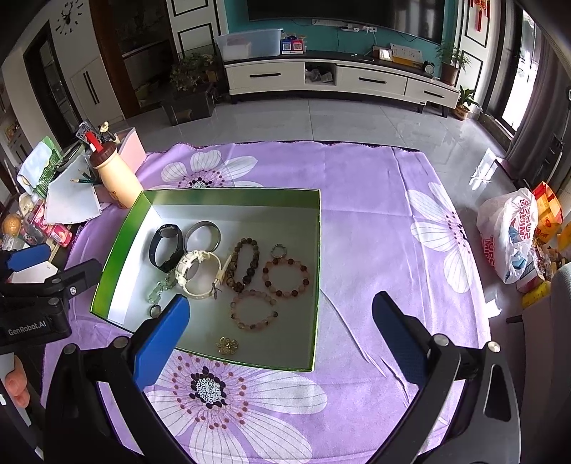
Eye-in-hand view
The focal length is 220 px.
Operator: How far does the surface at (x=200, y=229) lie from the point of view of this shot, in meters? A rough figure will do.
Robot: 0.33 meters
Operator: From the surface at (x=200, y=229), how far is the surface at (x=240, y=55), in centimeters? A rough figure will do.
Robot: 162 centimeters
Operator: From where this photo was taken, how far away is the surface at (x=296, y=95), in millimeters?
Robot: 1541 millimeters
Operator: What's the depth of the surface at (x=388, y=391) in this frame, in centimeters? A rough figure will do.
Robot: 19 centimeters
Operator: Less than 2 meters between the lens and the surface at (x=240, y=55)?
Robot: Yes
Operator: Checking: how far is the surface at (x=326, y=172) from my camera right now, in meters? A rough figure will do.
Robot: 0.40 meters
